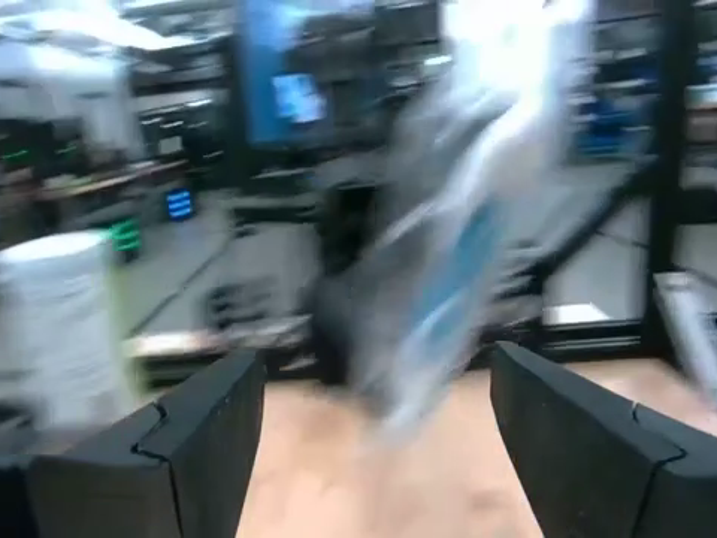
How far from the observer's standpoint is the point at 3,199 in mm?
3949

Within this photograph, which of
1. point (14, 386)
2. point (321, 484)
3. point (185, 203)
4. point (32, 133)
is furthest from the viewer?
point (185, 203)

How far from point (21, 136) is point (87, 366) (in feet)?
14.979

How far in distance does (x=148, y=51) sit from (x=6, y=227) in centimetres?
210.4

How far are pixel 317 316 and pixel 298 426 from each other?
300 millimetres

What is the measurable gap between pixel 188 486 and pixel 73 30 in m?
5.426

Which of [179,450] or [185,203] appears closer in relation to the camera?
[179,450]

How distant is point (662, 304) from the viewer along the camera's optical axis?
0.574m

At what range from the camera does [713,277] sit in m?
3.071

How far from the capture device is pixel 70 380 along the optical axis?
1.589ft

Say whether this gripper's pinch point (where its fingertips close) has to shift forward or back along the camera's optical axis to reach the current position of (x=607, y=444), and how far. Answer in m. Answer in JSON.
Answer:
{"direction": "back", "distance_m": 0.041}

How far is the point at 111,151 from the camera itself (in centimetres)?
455.6

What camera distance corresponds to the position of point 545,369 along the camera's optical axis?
90 mm

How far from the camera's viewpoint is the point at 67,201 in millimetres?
4283

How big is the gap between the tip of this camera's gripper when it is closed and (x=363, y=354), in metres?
0.101

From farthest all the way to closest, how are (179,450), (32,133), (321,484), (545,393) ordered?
(32,133)
(321,484)
(545,393)
(179,450)

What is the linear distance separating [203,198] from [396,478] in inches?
196.18

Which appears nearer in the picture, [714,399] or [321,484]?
[321,484]

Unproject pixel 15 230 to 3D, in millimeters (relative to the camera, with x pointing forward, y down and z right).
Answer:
(4029, -333, -2992)

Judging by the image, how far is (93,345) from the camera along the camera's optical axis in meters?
0.486

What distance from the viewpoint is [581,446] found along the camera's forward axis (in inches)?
2.92

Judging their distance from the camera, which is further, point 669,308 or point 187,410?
point 669,308

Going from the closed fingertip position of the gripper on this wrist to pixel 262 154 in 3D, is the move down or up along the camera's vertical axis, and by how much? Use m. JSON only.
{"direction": "up", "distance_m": 0.293}

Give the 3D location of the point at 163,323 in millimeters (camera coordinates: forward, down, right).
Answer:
(2936, 339, -1213)

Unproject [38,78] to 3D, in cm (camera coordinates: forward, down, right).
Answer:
(422.2, -173.5, -291.7)

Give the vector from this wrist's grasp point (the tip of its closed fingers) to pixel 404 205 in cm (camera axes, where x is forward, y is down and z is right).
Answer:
(14.5, -5.3, 2.0)

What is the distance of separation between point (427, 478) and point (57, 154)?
485.4 centimetres
